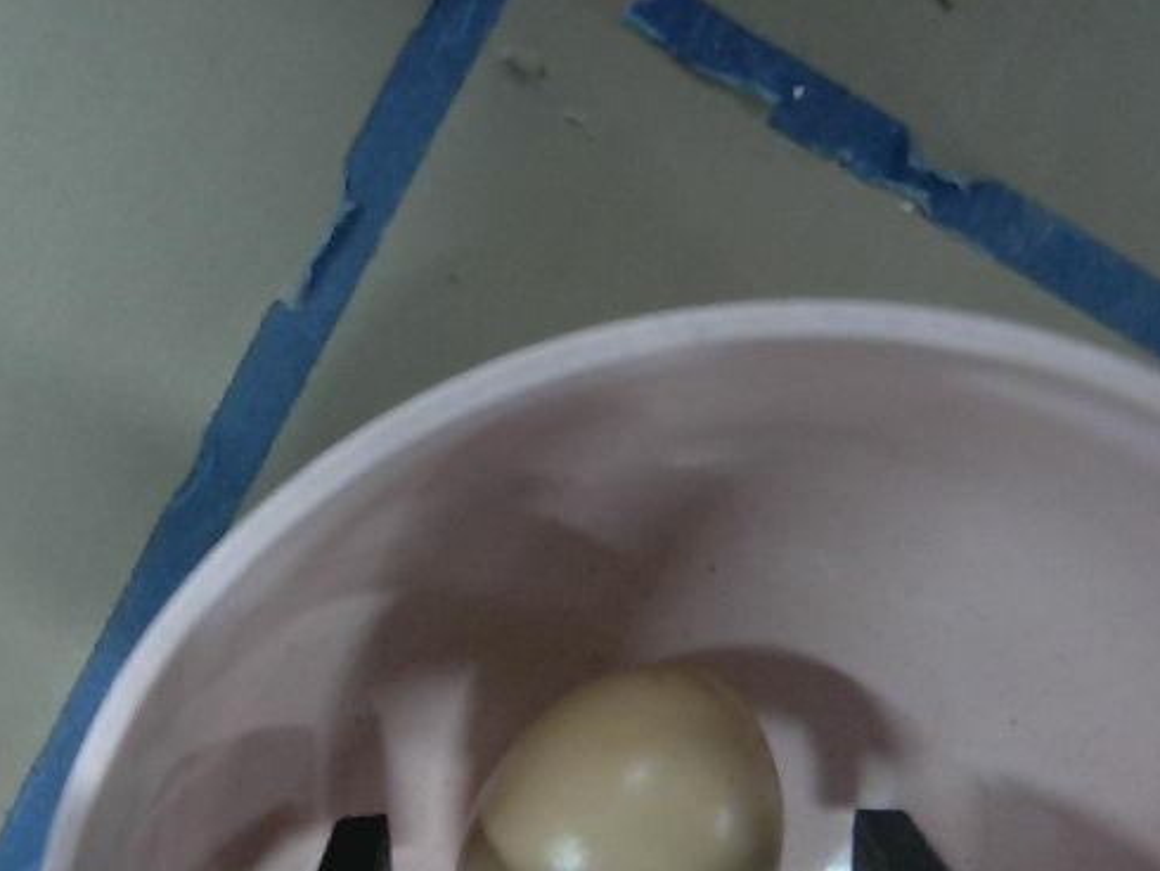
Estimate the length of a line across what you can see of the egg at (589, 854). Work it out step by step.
Real span ≈ 4.3 cm
Endpoints: (462, 854), (777, 854)
Span in the image = 777 − 462 = 315 px
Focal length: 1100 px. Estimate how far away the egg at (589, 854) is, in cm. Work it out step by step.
Distance from the camera = focal length × real span ÷ span in the image = 1100 × 4.3 ÷ 315 = 15.0 cm
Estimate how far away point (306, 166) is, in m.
0.162
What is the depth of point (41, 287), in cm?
16.6
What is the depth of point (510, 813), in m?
0.148
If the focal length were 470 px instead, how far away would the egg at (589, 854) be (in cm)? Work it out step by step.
Distance from the camera = focal length × real span ÷ span in the image = 470 × 4.3 ÷ 315 = 6.4 cm
